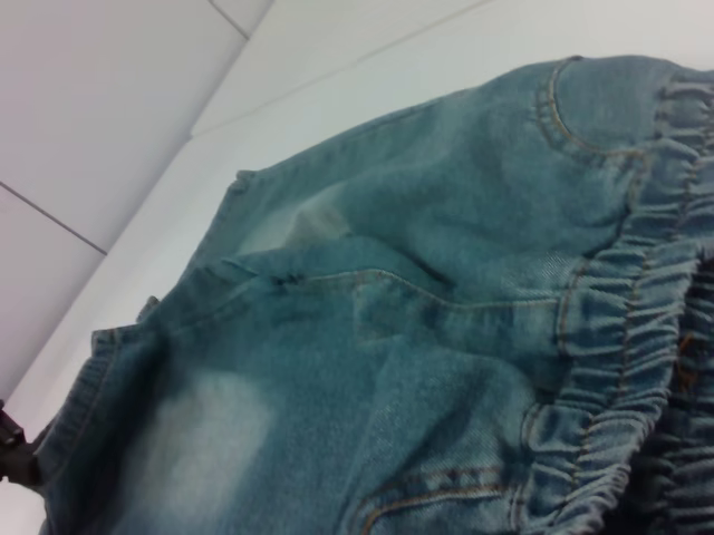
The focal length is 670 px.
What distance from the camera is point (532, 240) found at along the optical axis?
0.31m

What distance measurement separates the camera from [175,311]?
0.55 m

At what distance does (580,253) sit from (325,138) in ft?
1.17

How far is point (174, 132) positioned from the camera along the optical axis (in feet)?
3.13

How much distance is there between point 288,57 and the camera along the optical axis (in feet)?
2.74

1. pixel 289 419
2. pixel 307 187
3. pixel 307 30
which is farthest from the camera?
pixel 307 30

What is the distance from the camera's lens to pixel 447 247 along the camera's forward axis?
0.34 m

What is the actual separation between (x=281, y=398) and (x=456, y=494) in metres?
0.18

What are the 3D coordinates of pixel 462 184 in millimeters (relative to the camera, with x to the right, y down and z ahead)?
(52, -44, 353)

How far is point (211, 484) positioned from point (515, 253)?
223 mm

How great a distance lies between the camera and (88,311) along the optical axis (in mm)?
794

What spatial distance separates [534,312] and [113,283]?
0.64 meters

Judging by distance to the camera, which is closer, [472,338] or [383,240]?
[472,338]

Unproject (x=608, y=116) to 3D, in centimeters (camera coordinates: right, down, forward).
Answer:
(10.9, -6.8, 30.3)

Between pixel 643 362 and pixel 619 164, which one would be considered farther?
pixel 619 164

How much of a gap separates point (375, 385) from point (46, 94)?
704 millimetres

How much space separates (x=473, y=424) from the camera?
24.0 centimetres

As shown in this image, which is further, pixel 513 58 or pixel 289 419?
pixel 513 58

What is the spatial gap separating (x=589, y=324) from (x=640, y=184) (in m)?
0.07

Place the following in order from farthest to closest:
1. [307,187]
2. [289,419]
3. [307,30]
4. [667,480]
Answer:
[307,30], [307,187], [289,419], [667,480]

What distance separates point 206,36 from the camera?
980 mm

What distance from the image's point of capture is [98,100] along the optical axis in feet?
2.92

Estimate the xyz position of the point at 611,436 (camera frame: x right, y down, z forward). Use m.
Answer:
(0.079, 0.053, 0.215)
